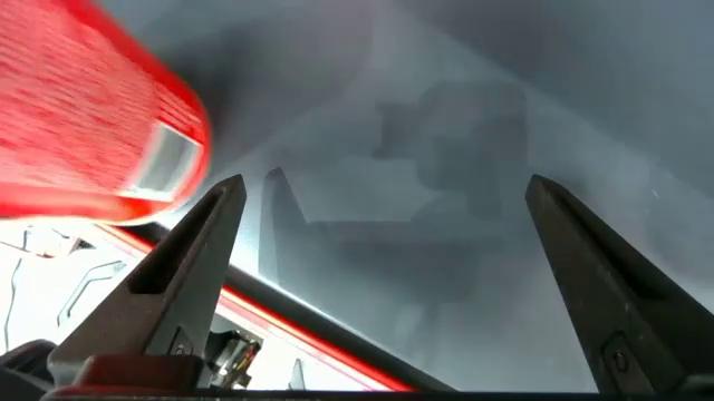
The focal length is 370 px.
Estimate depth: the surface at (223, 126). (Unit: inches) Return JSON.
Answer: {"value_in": 6.1}
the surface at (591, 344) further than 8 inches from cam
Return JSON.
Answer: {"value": false}
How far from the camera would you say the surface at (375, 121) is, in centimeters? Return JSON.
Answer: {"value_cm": 16.3}
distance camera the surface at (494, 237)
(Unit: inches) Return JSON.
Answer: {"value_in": 6.4}
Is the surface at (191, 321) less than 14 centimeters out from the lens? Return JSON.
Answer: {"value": true}
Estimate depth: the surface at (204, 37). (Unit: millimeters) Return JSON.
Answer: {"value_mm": 158}
